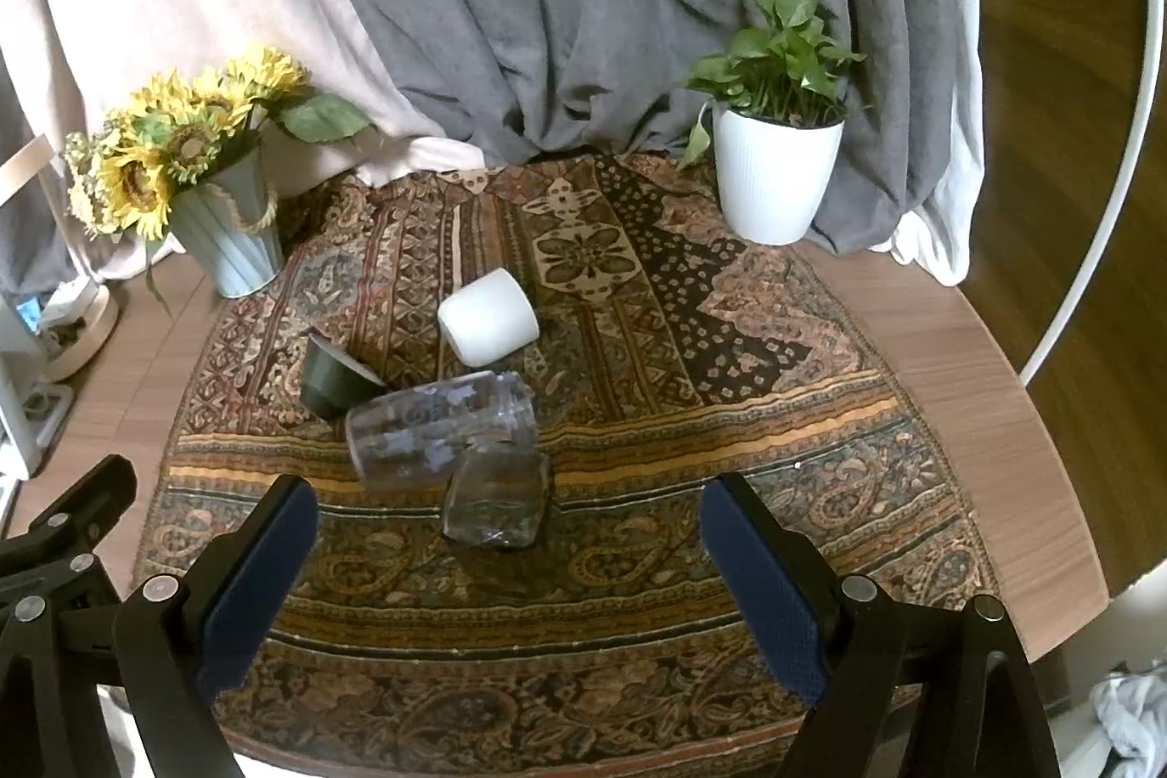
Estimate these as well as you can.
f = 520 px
Where along the depth axis is the dark green cup at pixel <333, 382>, counting from the camera? 39.2cm
What's the as-the-crow-flies distance from the dark green cup at pixel <333, 382> to the white cup at pixel <488, 327>? 13.0cm
Quick check: width of the white cup at pixel <488, 327>? 7.3cm
